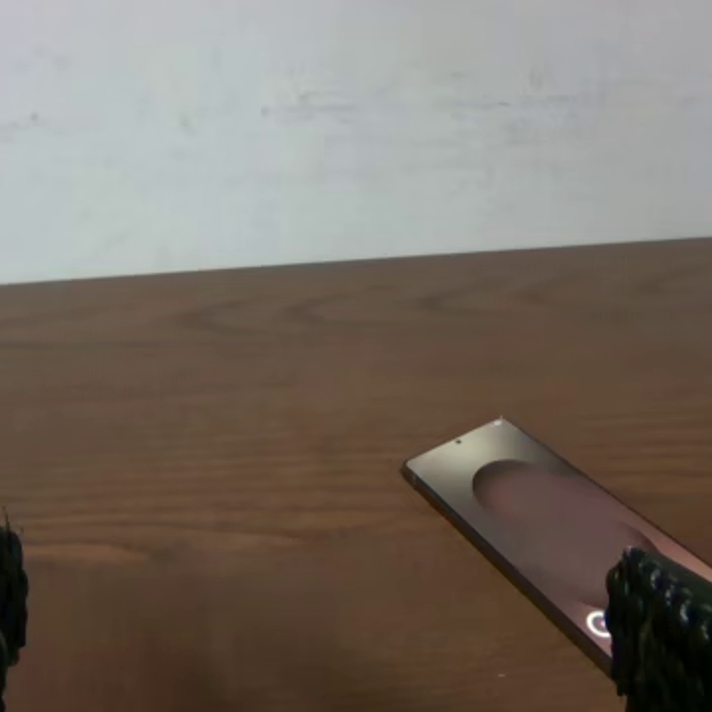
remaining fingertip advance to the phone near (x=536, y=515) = 18.3 cm
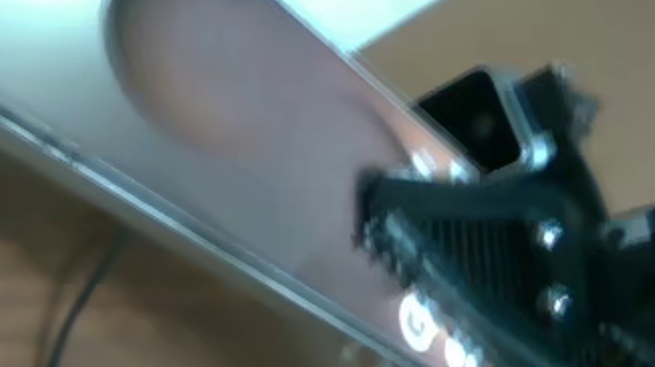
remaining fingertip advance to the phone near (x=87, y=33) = 4.9 cm
